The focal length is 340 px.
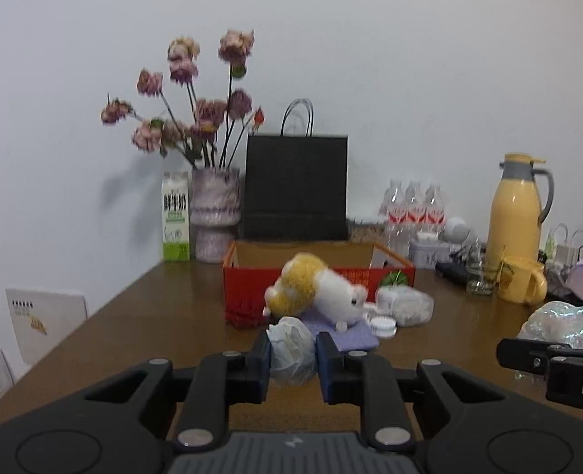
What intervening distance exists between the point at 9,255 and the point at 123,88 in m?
0.77

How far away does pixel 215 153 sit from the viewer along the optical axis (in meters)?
0.80

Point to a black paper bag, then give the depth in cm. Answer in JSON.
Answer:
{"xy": [297, 186], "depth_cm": 83.1}

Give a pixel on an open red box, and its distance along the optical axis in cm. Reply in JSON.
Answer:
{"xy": [249, 279], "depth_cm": 53.9}

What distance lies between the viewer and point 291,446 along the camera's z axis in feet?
0.18

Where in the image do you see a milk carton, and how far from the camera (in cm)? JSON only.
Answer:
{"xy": [175, 216], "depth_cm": 84.9}

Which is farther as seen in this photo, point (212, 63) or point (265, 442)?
point (212, 63)

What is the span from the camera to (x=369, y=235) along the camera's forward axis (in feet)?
2.80

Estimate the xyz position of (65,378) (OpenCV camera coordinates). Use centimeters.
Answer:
(-26.4, 15.9, 30.1)

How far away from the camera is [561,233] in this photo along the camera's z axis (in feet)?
3.12

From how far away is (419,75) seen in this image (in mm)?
882

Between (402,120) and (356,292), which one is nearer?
(356,292)

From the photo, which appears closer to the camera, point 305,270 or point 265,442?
point 265,442

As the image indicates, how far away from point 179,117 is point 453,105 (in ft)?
2.69

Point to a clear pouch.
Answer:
(404, 304)

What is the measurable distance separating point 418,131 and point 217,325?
0.79 meters

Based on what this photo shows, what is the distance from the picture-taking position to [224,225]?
2.741ft

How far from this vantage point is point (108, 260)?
3.166 feet

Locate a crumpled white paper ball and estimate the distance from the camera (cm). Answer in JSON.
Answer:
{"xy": [291, 351], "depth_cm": 12.9}

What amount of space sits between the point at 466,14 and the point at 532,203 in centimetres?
70.4

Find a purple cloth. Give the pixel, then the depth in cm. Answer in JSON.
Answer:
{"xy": [348, 335], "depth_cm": 41.6}

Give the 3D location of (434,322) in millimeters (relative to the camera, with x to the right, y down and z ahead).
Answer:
(229, 135, 492)

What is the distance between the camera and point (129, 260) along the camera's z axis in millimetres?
967
